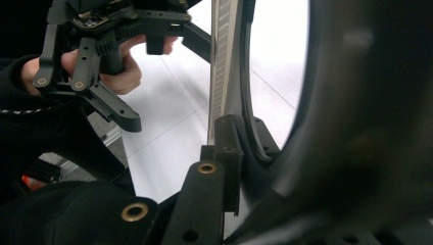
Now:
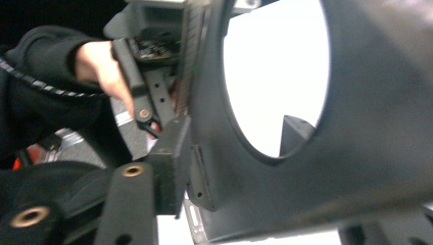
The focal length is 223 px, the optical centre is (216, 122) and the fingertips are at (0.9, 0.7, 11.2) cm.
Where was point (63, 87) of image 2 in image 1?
[19, 107]
